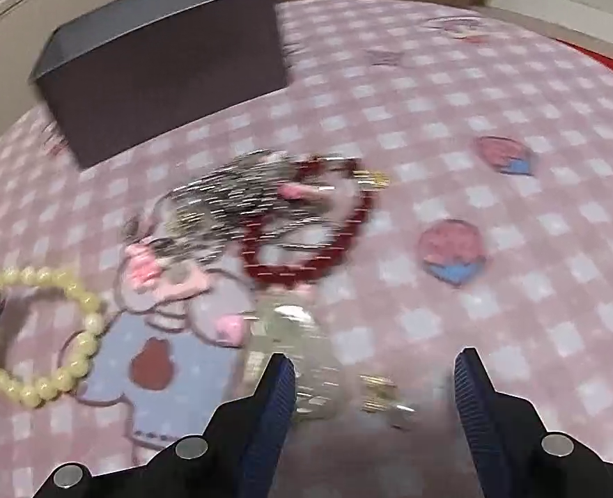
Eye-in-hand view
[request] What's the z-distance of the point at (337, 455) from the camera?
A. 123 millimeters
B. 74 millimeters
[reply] A.
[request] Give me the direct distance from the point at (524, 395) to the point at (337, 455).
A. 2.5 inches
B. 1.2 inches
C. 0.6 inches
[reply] A.
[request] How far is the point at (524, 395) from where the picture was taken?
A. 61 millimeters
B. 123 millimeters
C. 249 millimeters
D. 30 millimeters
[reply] B.
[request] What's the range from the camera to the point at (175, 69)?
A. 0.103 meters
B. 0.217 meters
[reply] B.
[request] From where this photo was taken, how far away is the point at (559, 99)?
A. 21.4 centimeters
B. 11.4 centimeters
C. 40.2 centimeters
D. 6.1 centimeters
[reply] A.
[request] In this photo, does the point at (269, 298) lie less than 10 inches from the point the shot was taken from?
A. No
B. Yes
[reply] B.
